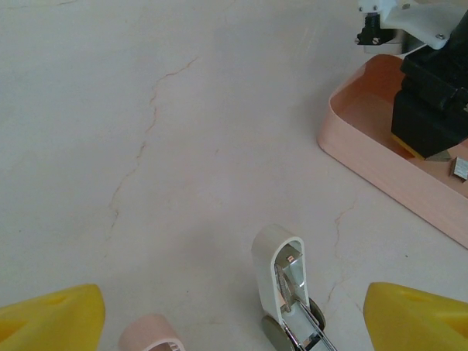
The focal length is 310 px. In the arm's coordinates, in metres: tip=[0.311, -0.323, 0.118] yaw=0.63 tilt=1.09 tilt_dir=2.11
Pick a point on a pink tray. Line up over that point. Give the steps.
Pink tray: at (355, 135)
Where the gripper would land: (206, 349)
Gap right in the image: about 0.104 m
Gap up in the image: about 0.142 m
Image right, in the arm's axes = (cos(yaw), sin(yaw)) = (cos(0.63), sin(0.63)) = (0.808, 0.589)
Image up, in the arm's axes = (-sin(yaw), cos(yaw)) = (-0.589, 0.808)
Move = gap right * image right + gap up * image up = 0.104 * (0.808, 0.589) + 0.142 * (-0.589, 0.808) = (0.000, 0.176) m
New position = tip + move = (0.311, -0.323) + (0.000, 0.176) = (0.311, -0.147) m
Length of the move = sqrt(0.000^2 + 0.176^2) = 0.176 m
Already lined up (within 0.02 m)? 0.176 >= 0.02, so no
